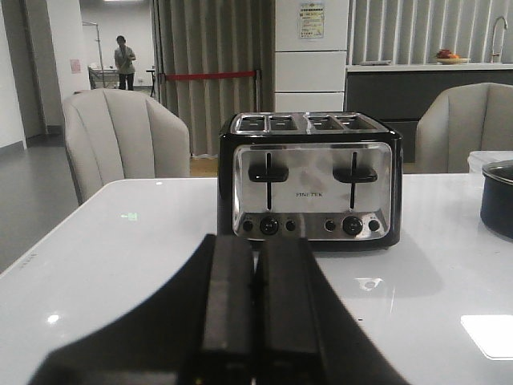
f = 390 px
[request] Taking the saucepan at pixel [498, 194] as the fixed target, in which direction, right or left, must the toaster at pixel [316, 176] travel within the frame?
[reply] Right.
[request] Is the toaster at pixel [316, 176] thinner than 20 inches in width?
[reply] Yes.
